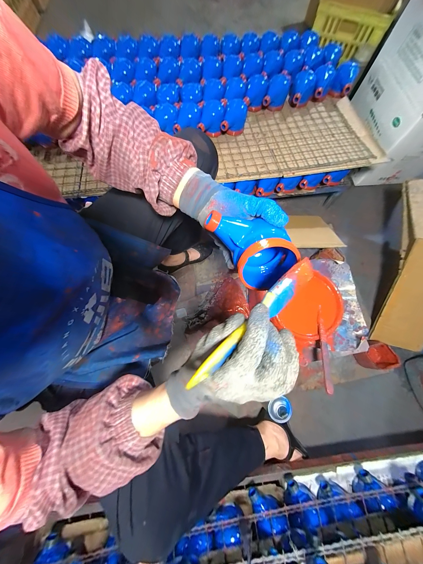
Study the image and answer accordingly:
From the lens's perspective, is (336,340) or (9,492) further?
(336,340)

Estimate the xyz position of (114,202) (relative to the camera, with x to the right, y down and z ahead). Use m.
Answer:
(-0.207, -0.169, 0.385)

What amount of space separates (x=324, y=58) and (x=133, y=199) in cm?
103.9

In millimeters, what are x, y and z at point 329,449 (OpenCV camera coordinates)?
(380, 541, 584)

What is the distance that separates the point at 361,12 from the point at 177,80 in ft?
2.957

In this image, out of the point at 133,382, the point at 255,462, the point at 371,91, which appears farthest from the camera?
the point at 371,91

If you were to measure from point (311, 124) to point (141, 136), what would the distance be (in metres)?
0.785

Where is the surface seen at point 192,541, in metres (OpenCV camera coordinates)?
(-0.042, 0.582, 0.406)

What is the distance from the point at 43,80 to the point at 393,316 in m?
0.969

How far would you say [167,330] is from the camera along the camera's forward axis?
446 millimetres

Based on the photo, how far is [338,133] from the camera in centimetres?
67.9

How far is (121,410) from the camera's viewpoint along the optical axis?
0.228m

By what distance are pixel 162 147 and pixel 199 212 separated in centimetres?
9.2

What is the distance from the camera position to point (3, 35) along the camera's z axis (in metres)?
0.145

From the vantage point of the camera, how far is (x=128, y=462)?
0.205 metres

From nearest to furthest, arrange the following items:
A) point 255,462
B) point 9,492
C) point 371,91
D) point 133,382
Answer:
point 9,492 → point 133,382 → point 255,462 → point 371,91

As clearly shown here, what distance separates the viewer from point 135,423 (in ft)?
0.709

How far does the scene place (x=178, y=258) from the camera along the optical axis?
0.664 m

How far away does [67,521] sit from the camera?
0.453 m

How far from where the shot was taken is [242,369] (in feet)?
0.495

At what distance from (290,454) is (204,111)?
113.0 centimetres

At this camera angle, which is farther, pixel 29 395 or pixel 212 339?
pixel 29 395

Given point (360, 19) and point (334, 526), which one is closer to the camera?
point (334, 526)
